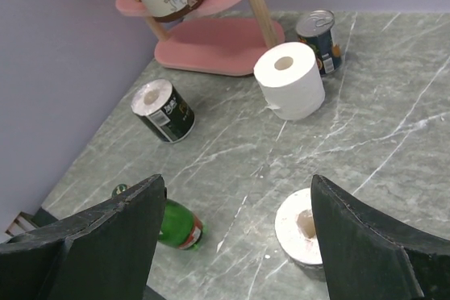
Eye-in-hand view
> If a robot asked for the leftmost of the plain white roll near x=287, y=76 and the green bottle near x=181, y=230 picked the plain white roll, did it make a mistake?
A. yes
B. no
A.
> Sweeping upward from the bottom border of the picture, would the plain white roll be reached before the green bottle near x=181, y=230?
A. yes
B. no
B.
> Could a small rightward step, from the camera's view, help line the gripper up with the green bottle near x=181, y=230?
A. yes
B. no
B.
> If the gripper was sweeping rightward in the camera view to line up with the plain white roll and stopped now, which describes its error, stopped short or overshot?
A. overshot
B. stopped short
B.
